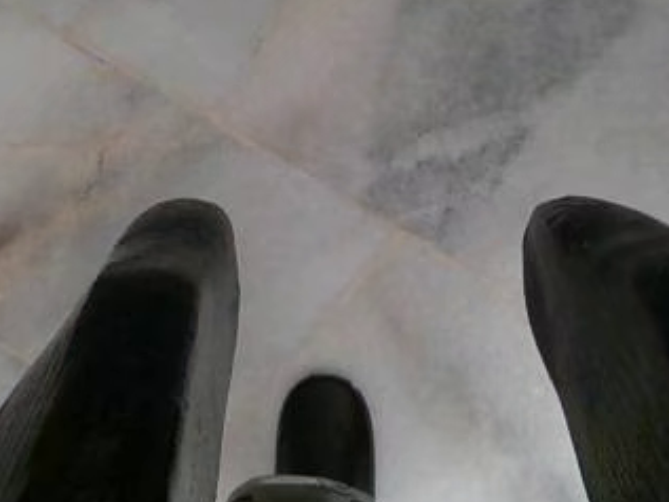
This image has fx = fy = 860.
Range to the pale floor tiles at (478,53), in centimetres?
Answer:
66.7
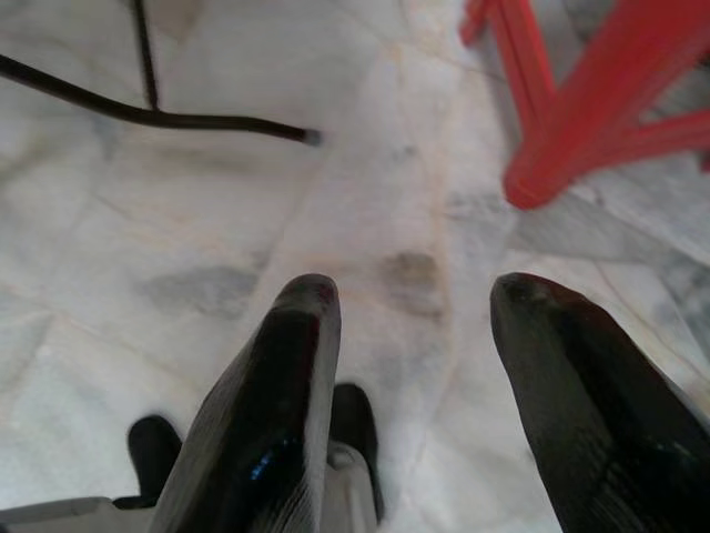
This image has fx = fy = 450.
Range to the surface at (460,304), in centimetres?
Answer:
66.4
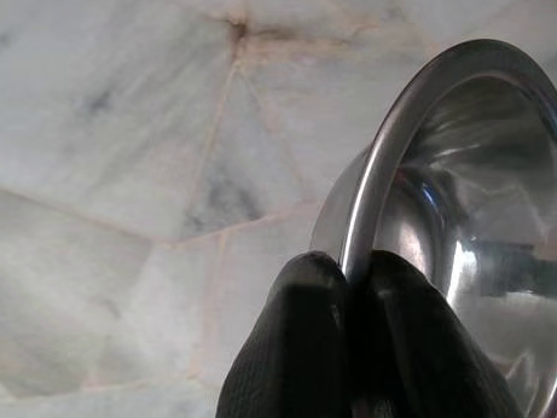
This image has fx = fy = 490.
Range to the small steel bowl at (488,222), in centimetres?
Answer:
17.5
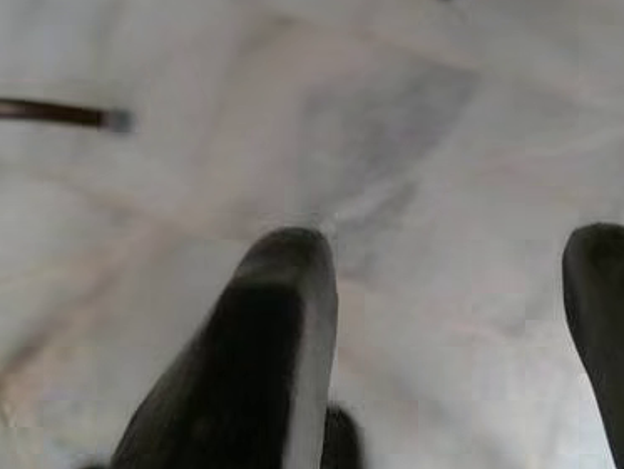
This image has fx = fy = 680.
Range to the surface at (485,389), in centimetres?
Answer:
62.9
